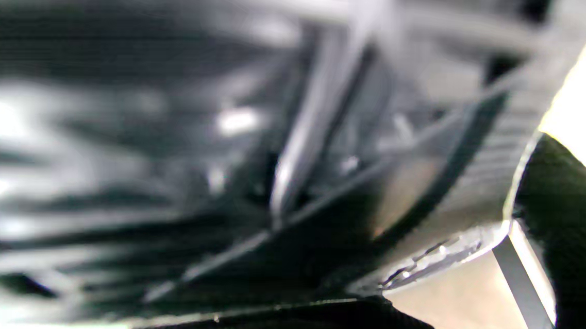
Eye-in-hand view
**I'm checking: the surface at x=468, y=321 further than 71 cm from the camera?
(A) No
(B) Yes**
(A)

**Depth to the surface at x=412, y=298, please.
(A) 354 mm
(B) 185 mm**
(A)

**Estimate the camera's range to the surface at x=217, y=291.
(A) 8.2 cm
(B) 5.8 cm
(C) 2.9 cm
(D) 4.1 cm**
(B)

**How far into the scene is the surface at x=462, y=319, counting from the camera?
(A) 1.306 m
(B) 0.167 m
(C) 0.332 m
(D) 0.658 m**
(C)

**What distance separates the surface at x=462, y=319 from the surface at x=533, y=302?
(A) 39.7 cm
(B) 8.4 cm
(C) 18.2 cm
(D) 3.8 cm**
(C)

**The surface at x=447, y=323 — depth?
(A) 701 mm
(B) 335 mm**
(B)

